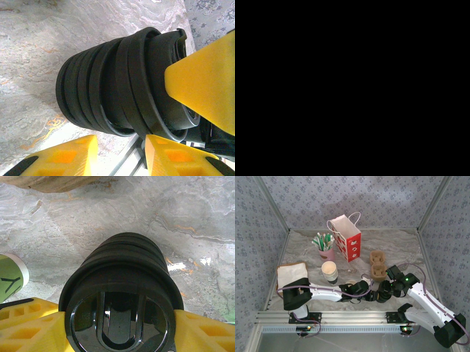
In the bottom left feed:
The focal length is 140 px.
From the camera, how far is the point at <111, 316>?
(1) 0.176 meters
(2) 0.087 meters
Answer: (2)
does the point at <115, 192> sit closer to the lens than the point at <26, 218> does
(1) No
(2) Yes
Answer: (2)
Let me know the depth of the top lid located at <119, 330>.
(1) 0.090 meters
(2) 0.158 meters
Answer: (1)
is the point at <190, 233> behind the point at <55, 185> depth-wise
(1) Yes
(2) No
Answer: (1)
